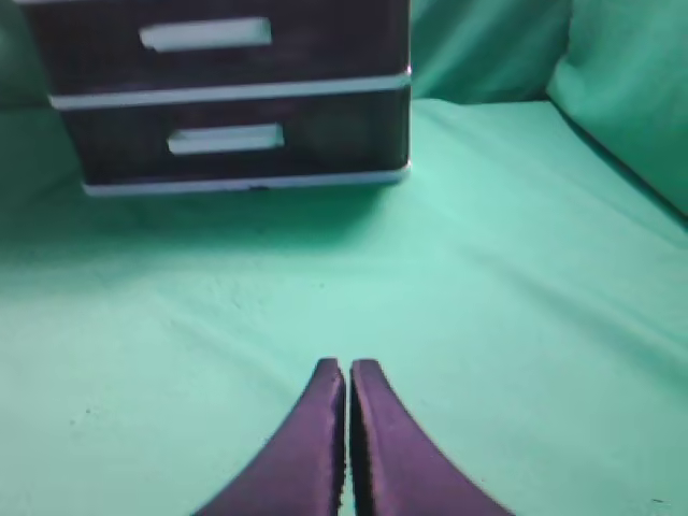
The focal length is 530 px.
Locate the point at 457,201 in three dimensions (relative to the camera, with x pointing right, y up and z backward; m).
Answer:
(0.099, 0.033, -0.473)

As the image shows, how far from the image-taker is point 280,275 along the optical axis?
0.404 metres

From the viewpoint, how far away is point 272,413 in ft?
0.971

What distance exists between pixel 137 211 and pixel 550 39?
555 mm

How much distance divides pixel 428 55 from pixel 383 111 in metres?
0.272

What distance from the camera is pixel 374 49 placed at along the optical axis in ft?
1.467

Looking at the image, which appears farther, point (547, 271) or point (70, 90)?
point (70, 90)

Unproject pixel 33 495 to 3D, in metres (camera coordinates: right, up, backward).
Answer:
(-0.157, -0.129, -0.266)

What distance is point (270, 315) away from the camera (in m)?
0.365

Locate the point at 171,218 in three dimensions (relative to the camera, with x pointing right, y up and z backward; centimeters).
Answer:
(-16.3, 1.8, -49.3)

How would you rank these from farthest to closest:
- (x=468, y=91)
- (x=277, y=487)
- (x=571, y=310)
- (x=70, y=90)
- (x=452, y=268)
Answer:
(x=468, y=91) > (x=70, y=90) > (x=452, y=268) > (x=571, y=310) > (x=277, y=487)

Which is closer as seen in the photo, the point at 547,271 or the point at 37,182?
the point at 547,271

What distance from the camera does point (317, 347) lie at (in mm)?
335

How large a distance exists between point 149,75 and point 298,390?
32.1 centimetres

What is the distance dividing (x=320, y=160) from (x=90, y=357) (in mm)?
261

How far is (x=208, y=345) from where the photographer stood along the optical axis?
0.346m

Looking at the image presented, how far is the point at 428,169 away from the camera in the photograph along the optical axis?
0.530m

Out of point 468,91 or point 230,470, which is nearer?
point 230,470

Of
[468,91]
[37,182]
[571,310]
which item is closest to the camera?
[571,310]

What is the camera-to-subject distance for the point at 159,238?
468 millimetres

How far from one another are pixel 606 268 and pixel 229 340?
26.7 centimetres

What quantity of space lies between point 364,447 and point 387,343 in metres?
0.253

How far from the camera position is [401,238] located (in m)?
0.432
